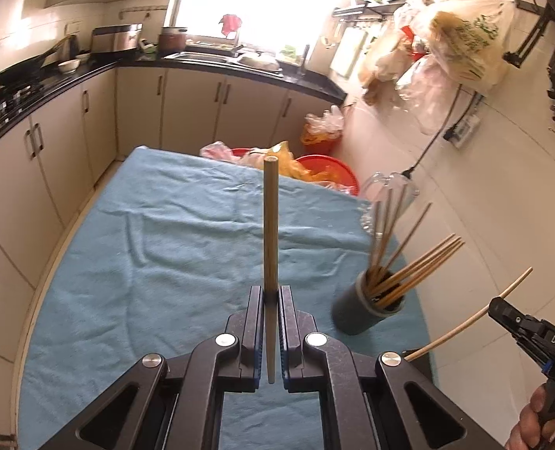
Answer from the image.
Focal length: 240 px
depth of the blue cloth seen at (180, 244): 37.3 cm.
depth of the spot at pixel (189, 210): 43.2 cm.
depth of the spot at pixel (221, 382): 6.3 cm.
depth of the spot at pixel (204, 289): 33.6 cm.
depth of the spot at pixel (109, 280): 28.4 cm.
